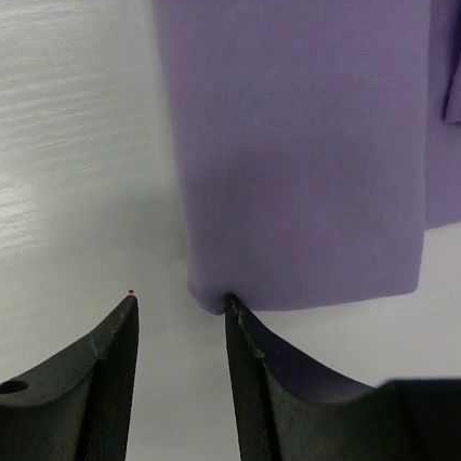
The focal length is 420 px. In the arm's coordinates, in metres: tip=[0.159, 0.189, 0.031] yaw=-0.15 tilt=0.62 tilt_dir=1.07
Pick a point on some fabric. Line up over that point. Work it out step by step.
Fabric: pixel (334, 133)
Where the gripper would land: (165, 282)
Gap right in the image ≈ 0.060 m
Gap up in the image ≈ 0.059 m
Image right, in the arm's axes = (cos(yaw), sin(yaw)) = (cos(-0.15), sin(-0.15)) = (0.989, -0.149)
Image up, in the arm's axes = (-sin(yaw), cos(yaw)) = (0.149, 0.989)
Move = gap right · image right + gap up · image up = 0.060 · (0.989, -0.149) + 0.059 · (0.149, 0.989) = (0.068, 0.049) m
Target = tip + move = (0.159, 0.189) + (0.068, 0.049) = (0.227, 0.238) m
Distance to move = √(0.068² + 0.049²) = 0.084 m
Already lined up (within 0.02 m)? 0.084 ≥ 0.02, so no
